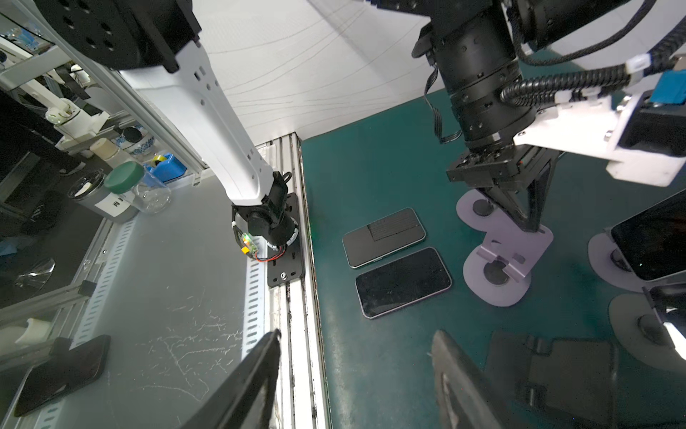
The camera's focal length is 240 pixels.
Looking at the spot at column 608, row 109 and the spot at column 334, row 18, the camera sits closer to the spot at column 608, row 109.
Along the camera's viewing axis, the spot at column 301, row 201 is 54.8 centimeters out.
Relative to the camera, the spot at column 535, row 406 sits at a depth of 25.4 centimeters.
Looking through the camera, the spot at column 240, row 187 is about 33.7 centimeters away.
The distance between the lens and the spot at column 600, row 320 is 31.5 centimeters.
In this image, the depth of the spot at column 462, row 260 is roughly 39.7 centimeters.
